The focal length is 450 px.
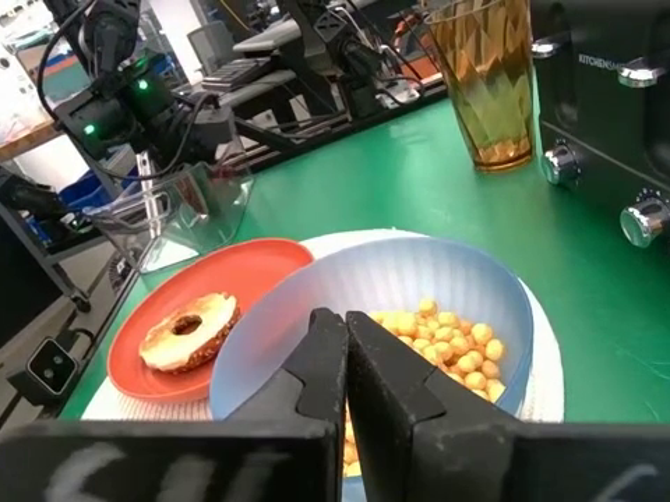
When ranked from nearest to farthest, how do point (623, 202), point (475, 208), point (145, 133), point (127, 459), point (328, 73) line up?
point (127, 459) → point (623, 202) → point (475, 208) → point (145, 133) → point (328, 73)

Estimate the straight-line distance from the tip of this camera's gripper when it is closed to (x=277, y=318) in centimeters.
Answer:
20.2

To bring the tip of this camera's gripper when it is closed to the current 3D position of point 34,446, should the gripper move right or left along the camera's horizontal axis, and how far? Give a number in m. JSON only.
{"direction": "left", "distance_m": 0.026}

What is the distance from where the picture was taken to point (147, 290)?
1.862 ft

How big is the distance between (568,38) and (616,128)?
0.075m

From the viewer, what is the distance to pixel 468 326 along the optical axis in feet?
0.917

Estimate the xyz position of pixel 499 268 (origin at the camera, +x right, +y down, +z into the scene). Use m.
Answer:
(0.091, 0.010, 0.260)

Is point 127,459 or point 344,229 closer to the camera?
point 127,459

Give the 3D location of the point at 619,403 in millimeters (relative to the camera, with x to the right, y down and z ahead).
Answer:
(147, 79, 245)

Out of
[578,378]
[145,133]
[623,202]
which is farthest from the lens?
[145,133]

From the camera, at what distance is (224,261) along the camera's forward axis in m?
0.478

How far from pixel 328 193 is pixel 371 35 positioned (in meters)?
0.294

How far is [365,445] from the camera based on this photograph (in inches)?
3.32

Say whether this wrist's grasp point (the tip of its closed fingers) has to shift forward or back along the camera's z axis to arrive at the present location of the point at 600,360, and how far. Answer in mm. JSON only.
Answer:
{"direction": "forward", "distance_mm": 159}

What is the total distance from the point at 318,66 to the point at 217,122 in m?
0.220

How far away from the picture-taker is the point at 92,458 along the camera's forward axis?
0.034m

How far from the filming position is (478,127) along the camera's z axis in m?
0.467

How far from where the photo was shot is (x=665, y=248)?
0.292m

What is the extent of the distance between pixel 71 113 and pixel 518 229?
1.627 ft

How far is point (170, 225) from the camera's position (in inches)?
23.55

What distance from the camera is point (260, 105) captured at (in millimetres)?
1259

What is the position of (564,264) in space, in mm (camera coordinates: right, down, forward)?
(167, 10, 344)

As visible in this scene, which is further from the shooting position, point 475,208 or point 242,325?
point 475,208

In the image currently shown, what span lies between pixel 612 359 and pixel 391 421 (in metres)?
0.249

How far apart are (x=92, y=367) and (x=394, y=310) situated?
326 mm

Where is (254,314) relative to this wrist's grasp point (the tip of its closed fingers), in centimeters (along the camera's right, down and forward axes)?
(-5.6, 2.3, 18.8)
